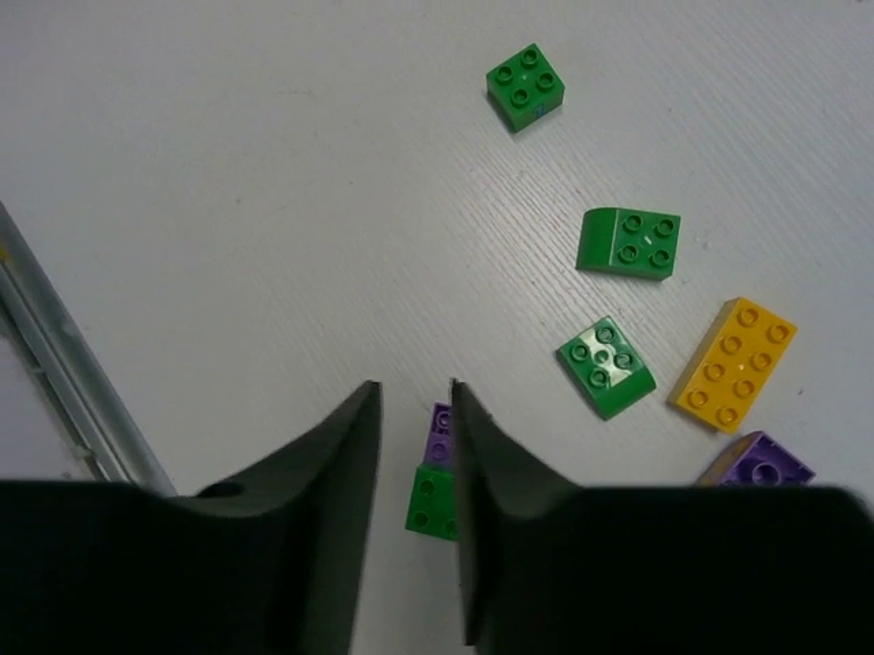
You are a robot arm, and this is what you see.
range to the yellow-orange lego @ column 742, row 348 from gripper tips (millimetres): 195
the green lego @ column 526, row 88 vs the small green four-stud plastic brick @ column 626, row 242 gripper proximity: small green four-stud plastic brick
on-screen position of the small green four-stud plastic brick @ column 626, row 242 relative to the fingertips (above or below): above
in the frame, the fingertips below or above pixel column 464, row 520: above
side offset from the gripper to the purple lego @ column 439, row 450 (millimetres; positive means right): +7
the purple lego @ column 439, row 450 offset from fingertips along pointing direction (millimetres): 50
